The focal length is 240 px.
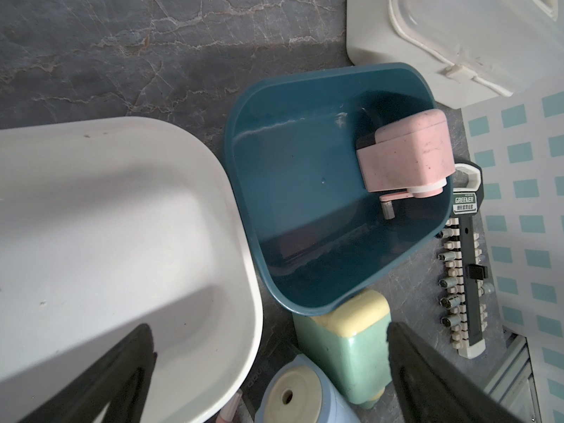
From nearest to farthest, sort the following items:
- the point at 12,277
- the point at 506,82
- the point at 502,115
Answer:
the point at 12,277, the point at 506,82, the point at 502,115

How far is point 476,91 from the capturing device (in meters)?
0.343

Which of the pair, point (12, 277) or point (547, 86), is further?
point (547, 86)

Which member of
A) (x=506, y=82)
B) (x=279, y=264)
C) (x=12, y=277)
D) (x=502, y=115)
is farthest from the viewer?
(x=502, y=115)

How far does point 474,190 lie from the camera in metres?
0.405

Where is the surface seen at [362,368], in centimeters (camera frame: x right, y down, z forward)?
(5.7, 10.6, 17.8)

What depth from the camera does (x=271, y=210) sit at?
22.9 cm

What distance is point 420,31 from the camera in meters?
0.237

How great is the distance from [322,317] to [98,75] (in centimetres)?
24.0

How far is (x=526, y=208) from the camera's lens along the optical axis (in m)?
0.453

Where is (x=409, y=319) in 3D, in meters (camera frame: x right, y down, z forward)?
(0.168, 0.135, 0.331)

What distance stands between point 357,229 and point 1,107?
1.032 feet

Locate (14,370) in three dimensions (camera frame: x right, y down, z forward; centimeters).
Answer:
(-16.5, 9.2, 13.7)

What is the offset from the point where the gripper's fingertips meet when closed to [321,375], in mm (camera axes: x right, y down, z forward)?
(33, 60, 76)

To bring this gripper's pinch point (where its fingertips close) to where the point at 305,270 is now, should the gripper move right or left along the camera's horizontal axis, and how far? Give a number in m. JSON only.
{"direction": "right", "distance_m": 0.028}

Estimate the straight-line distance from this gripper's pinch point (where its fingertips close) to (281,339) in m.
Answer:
0.152

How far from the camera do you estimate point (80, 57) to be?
0.159 metres

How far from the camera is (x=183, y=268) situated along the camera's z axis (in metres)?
0.188

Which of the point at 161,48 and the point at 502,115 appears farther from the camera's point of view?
the point at 502,115

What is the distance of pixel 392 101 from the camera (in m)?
0.282

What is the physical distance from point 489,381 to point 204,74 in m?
0.609

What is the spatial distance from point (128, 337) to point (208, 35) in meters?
0.228

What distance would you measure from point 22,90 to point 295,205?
221 mm

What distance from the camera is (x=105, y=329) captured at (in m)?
0.161

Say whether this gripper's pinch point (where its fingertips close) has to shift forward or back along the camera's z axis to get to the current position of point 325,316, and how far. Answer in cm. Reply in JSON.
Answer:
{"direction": "forward", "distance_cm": 9.0}

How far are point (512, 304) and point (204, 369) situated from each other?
2.044 feet
